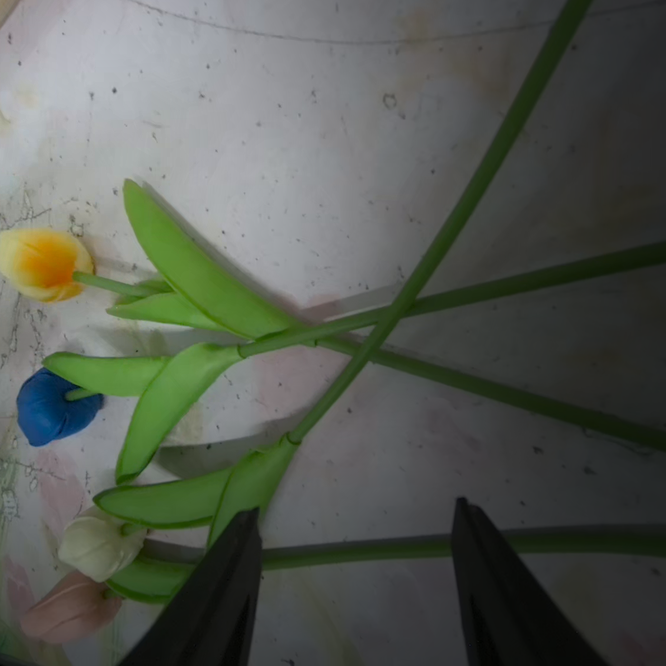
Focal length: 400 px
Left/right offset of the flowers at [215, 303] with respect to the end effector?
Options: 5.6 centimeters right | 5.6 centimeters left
5.6 centimeters left

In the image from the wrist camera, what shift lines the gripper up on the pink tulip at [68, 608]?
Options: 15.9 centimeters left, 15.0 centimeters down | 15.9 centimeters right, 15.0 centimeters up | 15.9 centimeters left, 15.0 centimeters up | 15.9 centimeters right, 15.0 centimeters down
15.9 centimeters left, 15.0 centimeters down

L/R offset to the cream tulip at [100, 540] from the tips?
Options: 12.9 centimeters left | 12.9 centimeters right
12.9 centimeters left

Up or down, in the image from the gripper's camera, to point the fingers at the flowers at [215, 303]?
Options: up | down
up

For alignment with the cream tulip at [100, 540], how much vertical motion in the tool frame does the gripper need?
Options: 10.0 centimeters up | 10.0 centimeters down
10.0 centimeters down

